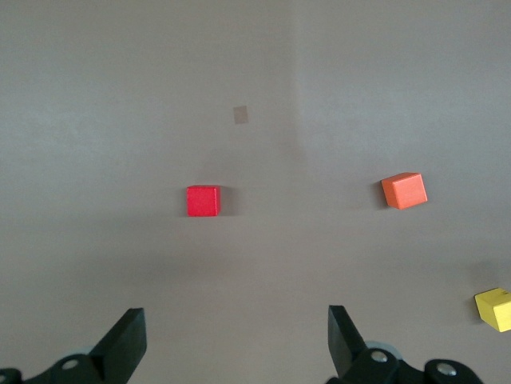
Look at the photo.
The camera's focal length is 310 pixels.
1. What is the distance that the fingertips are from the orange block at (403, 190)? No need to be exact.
0.43 metres.
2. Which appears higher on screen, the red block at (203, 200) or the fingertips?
The red block at (203, 200).
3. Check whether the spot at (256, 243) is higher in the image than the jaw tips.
Yes.
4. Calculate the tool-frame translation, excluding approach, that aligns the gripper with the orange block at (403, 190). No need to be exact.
0.25 metres to the right, then 0.04 metres up.
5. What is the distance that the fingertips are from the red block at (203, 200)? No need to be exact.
0.35 metres.
